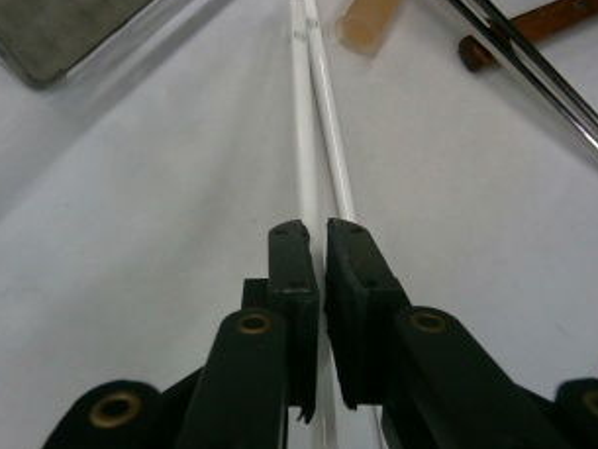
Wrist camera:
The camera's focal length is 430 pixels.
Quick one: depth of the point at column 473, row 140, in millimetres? 192 mm.
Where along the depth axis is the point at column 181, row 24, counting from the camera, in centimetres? 18.8 cm.
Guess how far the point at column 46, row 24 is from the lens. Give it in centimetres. 14.8 cm.
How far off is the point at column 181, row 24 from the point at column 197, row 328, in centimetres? 13.3 cm.
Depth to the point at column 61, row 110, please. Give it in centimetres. 17.1 cm.
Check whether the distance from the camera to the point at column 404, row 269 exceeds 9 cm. Yes.
